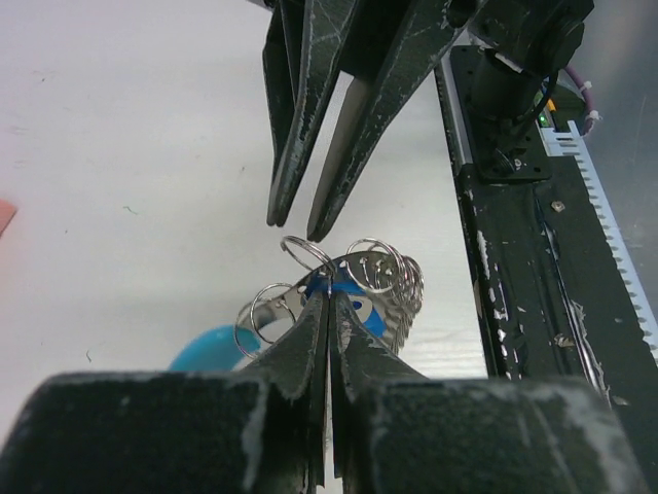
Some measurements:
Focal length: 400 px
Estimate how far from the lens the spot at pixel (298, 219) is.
The spot at pixel (298, 219) sits about 364 millimeters away.

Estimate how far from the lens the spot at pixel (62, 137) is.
The spot at pixel (62, 137) sits about 414 millimeters away.

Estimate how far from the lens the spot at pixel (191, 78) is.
The spot at pixel (191, 78) sits about 458 millimeters away.

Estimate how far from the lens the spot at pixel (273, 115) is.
The spot at pixel (273, 115) sits about 144 millimeters away.

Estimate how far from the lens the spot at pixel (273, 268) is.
The spot at pixel (273, 268) sits about 341 millimeters away.

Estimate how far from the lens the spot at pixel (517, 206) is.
The spot at pixel (517, 206) sits about 369 millimeters away.

